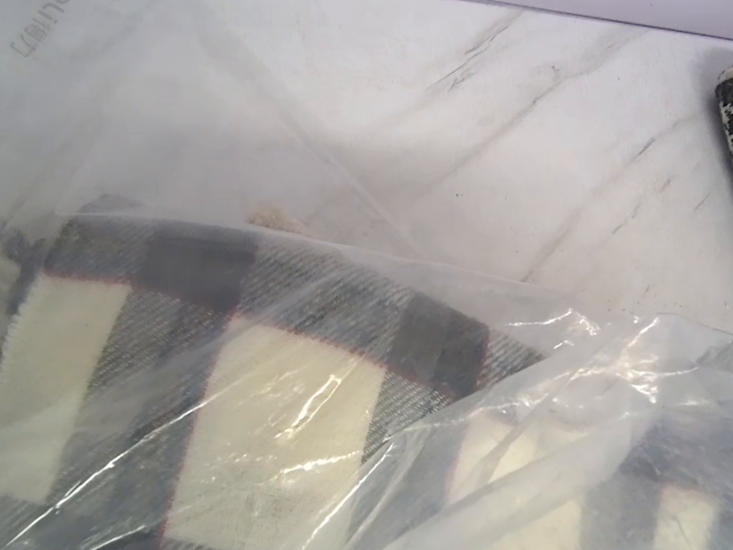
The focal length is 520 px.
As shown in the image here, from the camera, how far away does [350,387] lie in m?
0.219

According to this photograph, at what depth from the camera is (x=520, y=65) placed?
0.429 metres

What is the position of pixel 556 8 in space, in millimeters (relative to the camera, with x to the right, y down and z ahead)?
(163, -210, 470)

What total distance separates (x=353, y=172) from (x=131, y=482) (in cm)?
22.3

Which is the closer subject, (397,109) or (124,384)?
(124,384)

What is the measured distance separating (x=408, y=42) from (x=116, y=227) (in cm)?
25.9

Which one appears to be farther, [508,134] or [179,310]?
[508,134]

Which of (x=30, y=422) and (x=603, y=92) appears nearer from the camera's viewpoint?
(x=30, y=422)

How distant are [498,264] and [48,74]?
29.5 centimetres

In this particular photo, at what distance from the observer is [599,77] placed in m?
0.460

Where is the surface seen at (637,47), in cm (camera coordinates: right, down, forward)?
(24.5, -18.8, 48.9)

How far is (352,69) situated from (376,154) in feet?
0.190

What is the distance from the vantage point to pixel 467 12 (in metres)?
0.422

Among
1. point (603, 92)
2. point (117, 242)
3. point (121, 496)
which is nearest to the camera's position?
point (121, 496)

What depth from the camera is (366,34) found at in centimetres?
38.3

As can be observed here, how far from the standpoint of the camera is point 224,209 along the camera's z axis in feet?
1.029

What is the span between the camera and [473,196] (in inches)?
14.98

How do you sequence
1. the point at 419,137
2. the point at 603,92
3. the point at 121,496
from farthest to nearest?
the point at 603,92, the point at 419,137, the point at 121,496

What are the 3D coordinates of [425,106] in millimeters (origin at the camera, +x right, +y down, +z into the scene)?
(43, -110, 386)

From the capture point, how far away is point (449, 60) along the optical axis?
40.4 centimetres

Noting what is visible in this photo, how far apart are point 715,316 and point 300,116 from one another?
1.228ft

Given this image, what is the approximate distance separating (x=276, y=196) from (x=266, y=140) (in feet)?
0.116

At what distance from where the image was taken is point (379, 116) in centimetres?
36.9
